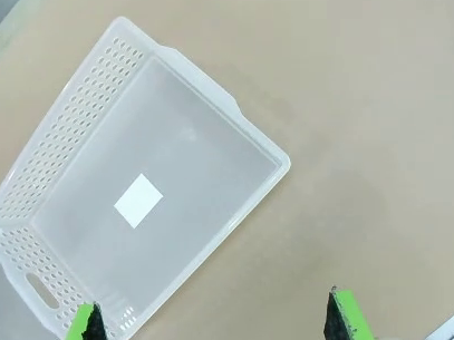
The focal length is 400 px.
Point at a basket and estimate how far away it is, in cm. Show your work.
Position in the image: (51, 151)
Endpoints: (41, 121), (198, 267)
Size in the image = sqrt((198 - 41)^2 + (267 - 121)^2) = 214 px
Actual size ≈ 21.3 cm
Distance = focal length * actual size / size in the image = 400 * 21.3 / 214 = 39.8 cm
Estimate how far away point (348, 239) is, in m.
0.362
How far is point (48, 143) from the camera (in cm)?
40.1
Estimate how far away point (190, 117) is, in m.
0.411
